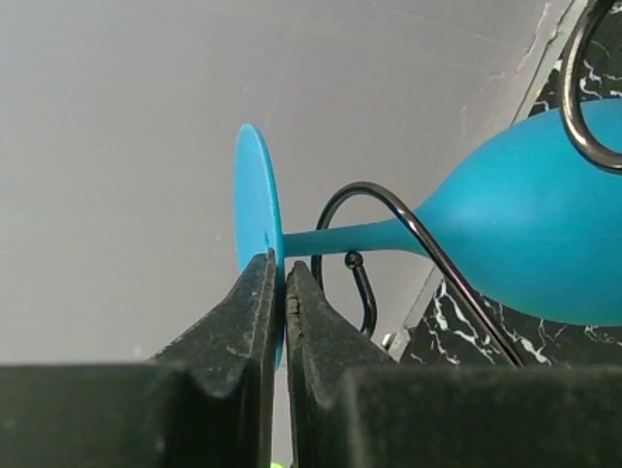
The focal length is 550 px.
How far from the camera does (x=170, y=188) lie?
0.462 m

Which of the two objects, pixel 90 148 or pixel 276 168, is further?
pixel 276 168

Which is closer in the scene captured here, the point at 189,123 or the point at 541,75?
the point at 189,123

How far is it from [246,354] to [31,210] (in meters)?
0.401

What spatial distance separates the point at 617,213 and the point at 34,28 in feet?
1.180

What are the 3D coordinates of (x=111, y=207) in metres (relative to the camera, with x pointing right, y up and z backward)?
(-0.165, 0.022, -0.451)

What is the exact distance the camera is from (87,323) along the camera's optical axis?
0.506 m

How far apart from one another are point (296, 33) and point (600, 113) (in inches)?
11.56

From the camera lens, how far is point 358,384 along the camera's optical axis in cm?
3.4

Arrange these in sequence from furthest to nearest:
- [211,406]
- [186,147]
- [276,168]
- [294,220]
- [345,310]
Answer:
[345,310] > [294,220] > [276,168] > [186,147] > [211,406]

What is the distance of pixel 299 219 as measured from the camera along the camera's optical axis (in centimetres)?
53.5

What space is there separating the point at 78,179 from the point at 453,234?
1.123 feet

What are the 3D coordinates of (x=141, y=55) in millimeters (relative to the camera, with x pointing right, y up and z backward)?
(-123, 130, -390)

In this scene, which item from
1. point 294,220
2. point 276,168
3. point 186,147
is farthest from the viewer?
point 294,220

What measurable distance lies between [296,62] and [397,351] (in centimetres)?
39.6

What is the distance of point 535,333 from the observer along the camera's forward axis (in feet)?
1.668

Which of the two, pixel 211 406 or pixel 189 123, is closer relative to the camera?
pixel 211 406

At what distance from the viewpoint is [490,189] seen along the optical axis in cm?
17.0

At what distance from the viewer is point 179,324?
554mm

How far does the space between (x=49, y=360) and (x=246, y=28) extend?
0.351 metres

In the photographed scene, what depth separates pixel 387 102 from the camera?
1.612 ft

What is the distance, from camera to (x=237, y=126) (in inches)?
17.80

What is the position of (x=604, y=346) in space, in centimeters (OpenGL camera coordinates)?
(23.4, -8.9, -45.2)
